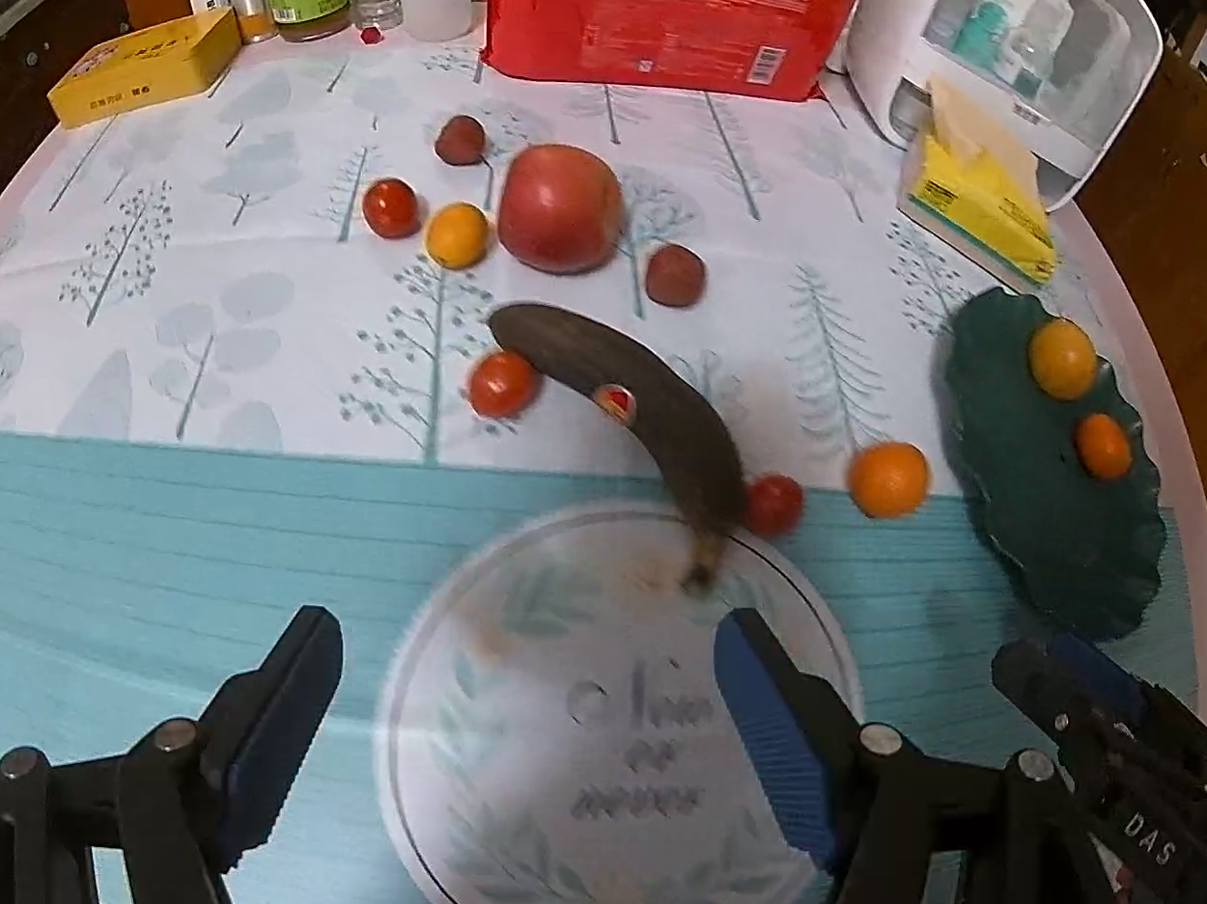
Which of the dark banana or the yellow tissue pack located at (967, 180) would a right-to-left scan of the image pass over first?
the yellow tissue pack
Which way should the camera pan to push the yellow tissue pack out of the frame as quickly as possible: right or left?
left
